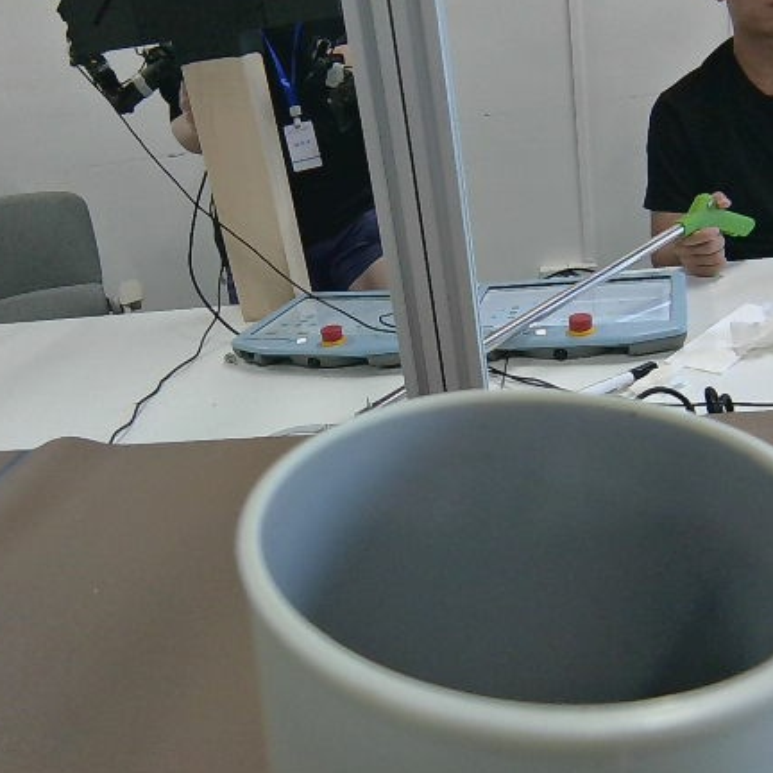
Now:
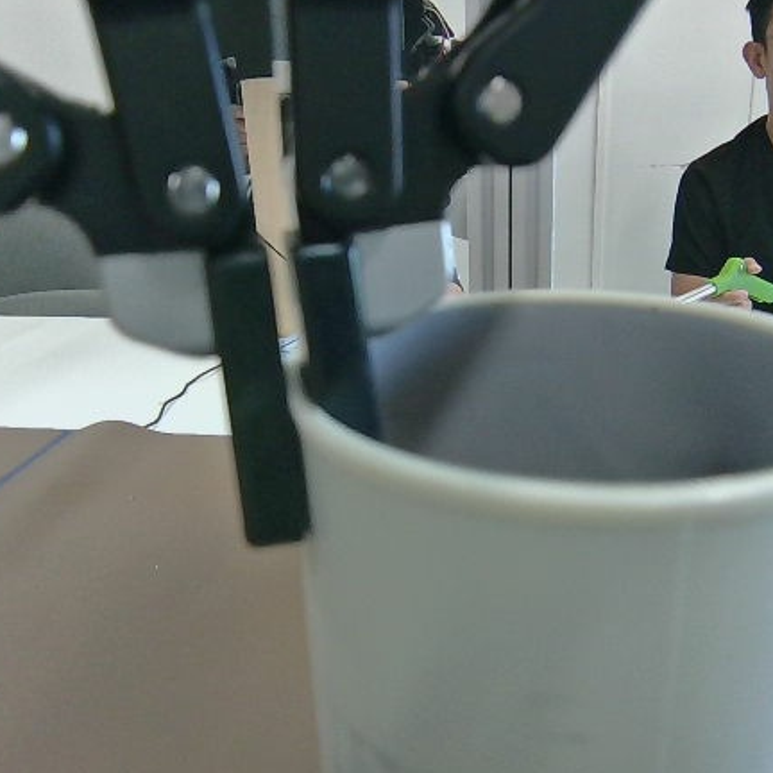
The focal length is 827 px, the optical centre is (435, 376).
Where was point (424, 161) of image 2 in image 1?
moved
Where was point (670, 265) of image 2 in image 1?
[648, 204]
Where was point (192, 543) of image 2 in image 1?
[132, 563]
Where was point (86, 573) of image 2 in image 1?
[29, 604]
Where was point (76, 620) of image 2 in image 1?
[15, 655]
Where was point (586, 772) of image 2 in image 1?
out of view
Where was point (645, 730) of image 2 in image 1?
out of view
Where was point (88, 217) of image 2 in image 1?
moved
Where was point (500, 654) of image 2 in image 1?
out of view
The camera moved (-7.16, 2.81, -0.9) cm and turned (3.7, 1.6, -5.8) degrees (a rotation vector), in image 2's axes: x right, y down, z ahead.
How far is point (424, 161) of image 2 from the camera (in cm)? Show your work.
In image 1: it moved, so can't triangulate
Estimated depth ≈ 11.4 cm
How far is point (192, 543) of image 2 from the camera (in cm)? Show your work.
In image 1: (132, 563)
Lens distortion: small
Corrected for the turn = (132, 563) rotated by (-3.7, -1.6, 5.8) degrees = (80, 588)
Shift in x = 80 − 192 = -112 px
Pixels from centre = 80 − 435 = -355 px
Depth = (focal length × move right − pixels from centre × move ahead) / shift = (827 × (-7.16) − (-355) × (-0.9)) / (-112) = (-5921.32 − 319.5) / (-112) = -6240.82 / (-112) = 55.7 cm
